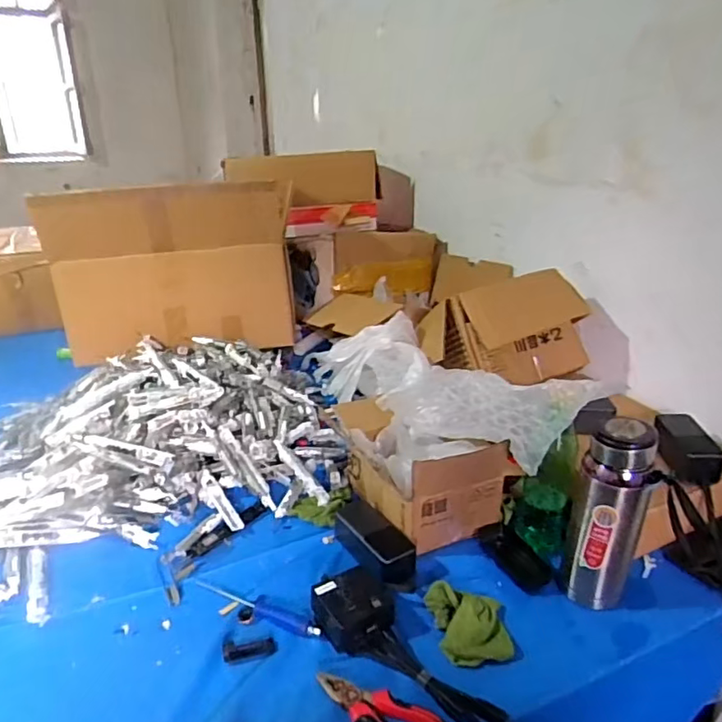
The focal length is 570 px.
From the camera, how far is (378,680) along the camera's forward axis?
59.1 centimetres

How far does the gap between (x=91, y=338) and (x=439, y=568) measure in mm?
878

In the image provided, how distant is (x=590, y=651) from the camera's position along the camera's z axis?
2.035ft

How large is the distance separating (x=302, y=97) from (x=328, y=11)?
10.74 inches

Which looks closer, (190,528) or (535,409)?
(535,409)

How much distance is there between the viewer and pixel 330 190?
148.1cm

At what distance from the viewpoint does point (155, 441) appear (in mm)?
890

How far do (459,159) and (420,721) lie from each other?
1193 millimetres

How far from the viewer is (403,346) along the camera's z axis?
101.0 centimetres

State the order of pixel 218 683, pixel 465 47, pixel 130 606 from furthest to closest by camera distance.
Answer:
1. pixel 465 47
2. pixel 130 606
3. pixel 218 683

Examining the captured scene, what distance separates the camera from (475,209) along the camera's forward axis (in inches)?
52.99

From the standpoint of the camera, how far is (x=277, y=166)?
1429 millimetres

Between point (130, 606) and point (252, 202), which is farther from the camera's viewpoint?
point (252, 202)

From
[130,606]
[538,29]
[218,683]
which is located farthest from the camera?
[538,29]

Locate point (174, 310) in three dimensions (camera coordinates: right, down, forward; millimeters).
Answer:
(-388, -103, 1192)

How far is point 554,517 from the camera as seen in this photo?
75.1cm

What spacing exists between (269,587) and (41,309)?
3.894 feet

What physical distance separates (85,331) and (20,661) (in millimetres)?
730

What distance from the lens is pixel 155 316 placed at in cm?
120.1

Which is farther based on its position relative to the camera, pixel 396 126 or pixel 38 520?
pixel 396 126

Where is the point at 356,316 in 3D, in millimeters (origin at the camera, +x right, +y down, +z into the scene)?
(-11, -94, 1250)

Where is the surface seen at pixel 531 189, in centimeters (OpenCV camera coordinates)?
(34.3, -34.1, 117.5)

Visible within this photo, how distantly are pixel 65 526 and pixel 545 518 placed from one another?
66.8cm
